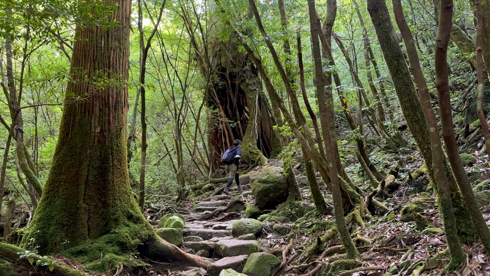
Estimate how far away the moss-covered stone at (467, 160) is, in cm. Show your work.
Edges: (460, 159), (476, 159)
Real span ≈ 29.1 cm
Span in the image = 476 - 460 = 16 px
Focal length ≈ 310 px
Depth = focal length * real span / span in the image = 310 * 29.1 / 16 = 563.8 cm
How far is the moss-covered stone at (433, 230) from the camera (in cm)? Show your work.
Edges: (422, 231), (444, 231)
Real span ≈ 24.3 cm
Span in the image = 444 - 422 = 22 px
Depth = focal length * real span / span in the image = 310 * 24.3 / 22 = 342.4 cm
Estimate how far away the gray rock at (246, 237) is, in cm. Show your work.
Edges: (237, 237), (255, 237)
Real span ≈ 33.0 cm
Span in the image = 255 - 237 = 18 px
Depth = focal length * real span / span in the image = 310 * 33.0 / 18 = 568.3 cm
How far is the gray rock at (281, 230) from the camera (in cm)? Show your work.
Edges: (272, 227), (288, 232)
Real span ≈ 31.4 cm
Span in the image = sqrt((288 - 272)^2 + (232 - 227)^2) = 17 px
Depth = focal length * real span / span in the image = 310 * 31.4 / 17 = 572.6 cm
